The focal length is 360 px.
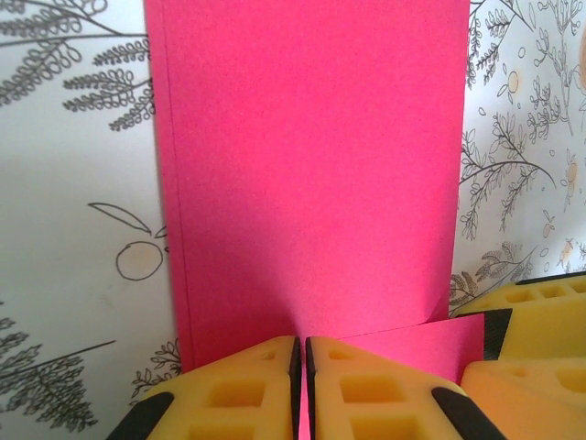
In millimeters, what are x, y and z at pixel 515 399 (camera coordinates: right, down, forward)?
(60, 49, 97)

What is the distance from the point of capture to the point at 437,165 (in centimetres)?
12.0

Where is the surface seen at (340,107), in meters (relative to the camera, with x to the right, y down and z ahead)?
(0.011, -0.029, 0.092)

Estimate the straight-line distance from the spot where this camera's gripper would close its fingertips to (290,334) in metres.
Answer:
0.006

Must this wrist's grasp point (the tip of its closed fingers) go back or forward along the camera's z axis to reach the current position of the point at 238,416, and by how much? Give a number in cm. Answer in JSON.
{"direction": "back", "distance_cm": 3.5}

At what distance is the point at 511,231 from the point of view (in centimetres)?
16.7

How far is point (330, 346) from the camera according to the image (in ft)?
0.270

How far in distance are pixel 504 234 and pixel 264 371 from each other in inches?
5.47

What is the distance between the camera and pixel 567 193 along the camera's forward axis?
0.673ft

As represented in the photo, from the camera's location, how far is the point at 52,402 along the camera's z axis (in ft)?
0.208

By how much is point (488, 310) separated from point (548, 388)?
0.154 feet

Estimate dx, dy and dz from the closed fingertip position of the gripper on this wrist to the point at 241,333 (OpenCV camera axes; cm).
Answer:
(-1.5, -0.8, -0.9)

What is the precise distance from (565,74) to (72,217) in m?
0.226

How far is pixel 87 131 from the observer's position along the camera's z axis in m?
0.061

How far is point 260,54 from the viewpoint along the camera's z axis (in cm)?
7.8

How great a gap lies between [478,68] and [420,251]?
7.3 cm

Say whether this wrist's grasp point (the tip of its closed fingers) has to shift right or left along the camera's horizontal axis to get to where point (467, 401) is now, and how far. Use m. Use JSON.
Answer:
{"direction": "right", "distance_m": 0.027}

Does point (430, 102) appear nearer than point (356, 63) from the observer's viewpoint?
No

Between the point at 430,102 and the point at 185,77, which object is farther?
the point at 430,102

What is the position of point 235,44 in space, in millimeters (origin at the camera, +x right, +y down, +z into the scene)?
(-13, -37, 74)

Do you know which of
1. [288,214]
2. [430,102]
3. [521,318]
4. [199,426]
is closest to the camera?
[199,426]

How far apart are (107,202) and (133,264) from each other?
0.013 metres

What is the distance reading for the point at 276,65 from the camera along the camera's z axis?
8.0cm

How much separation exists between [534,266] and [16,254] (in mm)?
219

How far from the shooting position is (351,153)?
9.7 centimetres

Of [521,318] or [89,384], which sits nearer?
[89,384]

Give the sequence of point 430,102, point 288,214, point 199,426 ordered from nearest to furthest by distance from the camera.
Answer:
point 199,426 → point 288,214 → point 430,102
